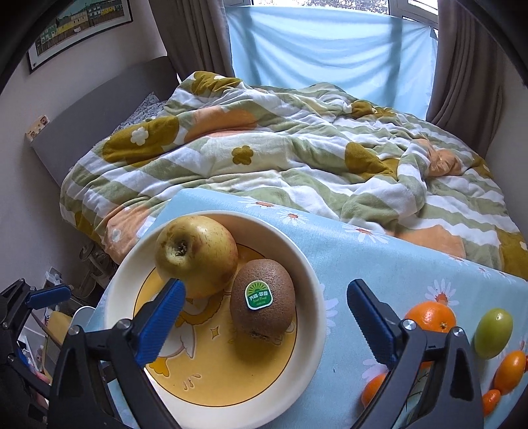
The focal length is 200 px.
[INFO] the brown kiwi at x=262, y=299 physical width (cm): 5
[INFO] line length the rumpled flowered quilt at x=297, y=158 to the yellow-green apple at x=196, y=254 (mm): 493
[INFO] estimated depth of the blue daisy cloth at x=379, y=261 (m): 0.18
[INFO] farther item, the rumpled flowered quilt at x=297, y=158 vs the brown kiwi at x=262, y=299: rumpled flowered quilt
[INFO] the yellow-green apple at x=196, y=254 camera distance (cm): 14
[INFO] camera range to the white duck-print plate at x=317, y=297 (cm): 13
